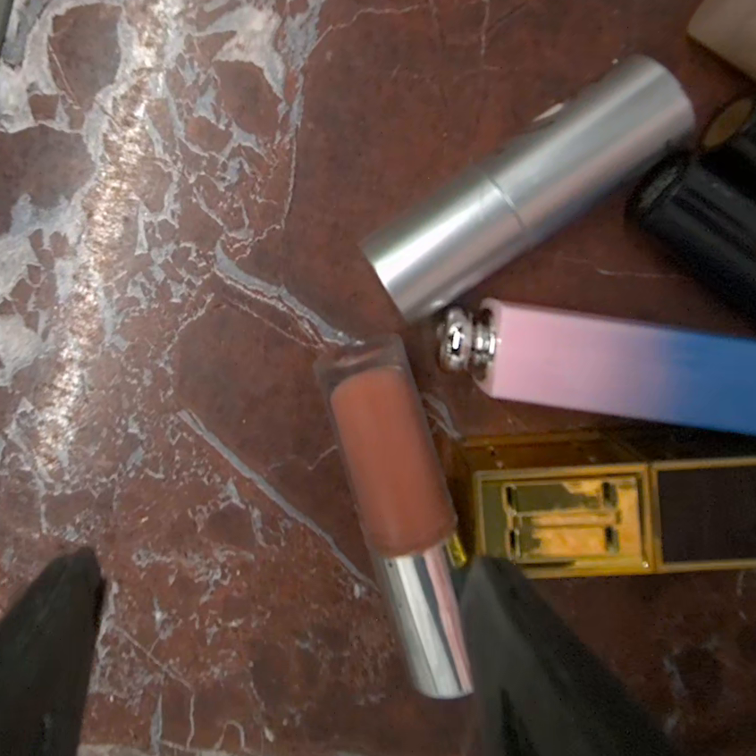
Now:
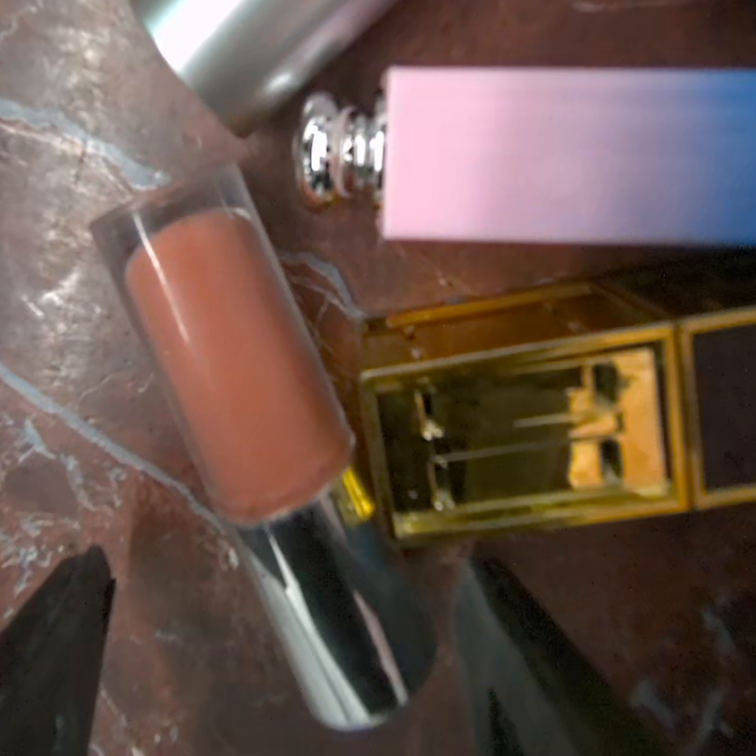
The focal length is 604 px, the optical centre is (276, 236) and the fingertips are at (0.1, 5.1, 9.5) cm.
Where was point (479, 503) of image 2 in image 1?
[534, 558]
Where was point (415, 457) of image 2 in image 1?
[500, 526]
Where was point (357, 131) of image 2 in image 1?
[478, 333]
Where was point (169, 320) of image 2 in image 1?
[354, 426]
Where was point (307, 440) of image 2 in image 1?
[433, 510]
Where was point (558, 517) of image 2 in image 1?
[579, 569]
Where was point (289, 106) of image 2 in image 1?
[438, 313]
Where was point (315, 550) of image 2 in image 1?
[432, 580]
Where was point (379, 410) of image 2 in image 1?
[482, 495]
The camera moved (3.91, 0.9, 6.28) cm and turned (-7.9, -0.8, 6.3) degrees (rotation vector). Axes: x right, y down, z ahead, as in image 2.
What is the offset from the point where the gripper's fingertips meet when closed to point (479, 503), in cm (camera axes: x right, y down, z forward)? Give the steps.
In image 1: (534, 558)
Lens distortion: small
With the camera's turn undone = (534, 558) rotated by (7.9, 0.8, -6.3) degrees = (557, 431)
Parallax in x = 557 - 479 = 78 px
Pixels from centre = 557 - 276 = 281 px
Depth = (focal length · move right - pixels from centre · move ahead) / parallax = (604 · 3.91 - 281 · 6.28) / 78 = (2361.64 - 1764.68) / 78 = 596.96 / 78 = 7.7 cm
Right of the camera ≈ 2.6 cm
Down from the camera ≈ 3.2 cm
From the fingertips = (right, down, depth) - fingertips = (2.6, 3.2, 7.7) - (0.1, 5.1, 9.5) = (2.5, -1.9, -1.8) cm
Would closing now pinch that exact spot? no
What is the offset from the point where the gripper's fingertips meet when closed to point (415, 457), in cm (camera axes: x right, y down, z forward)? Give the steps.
In image 1: (500, 526)
Lens distortion: small
With the camera's turn undone = (500, 526) rotated by (7.9, 0.8, -6.3) degrees = (523, 406)
Parallax in x = 523 - 415 = 108 px
Pixels from centre = 523 - 276 = 247 px
Depth = (focal length · move right - pixels from centre · move ahead) / parallax = (604 · 3.91 - 247 · 6.28) / 108 = (2361.64 - 1551.16) / 108 = 810.48 / 108 = 7.5 cm
Right of the camera = (x - centre x) · depth / focal length = (415 - 276) · 7.5 / 604 = 1.7 cm
Down from the camera = (y - centre y) · depth / focal length = (457 - 236) · 7.5 / 604 = 2.7 cm
From the fingertips = (right, down, depth) - fingertips = (1.7, 2.7, 7.5) - (0.1, 5.1, 9.5) = (1.6, -2.4, -2.0) cm
Would closing now pinch that exact spot? no
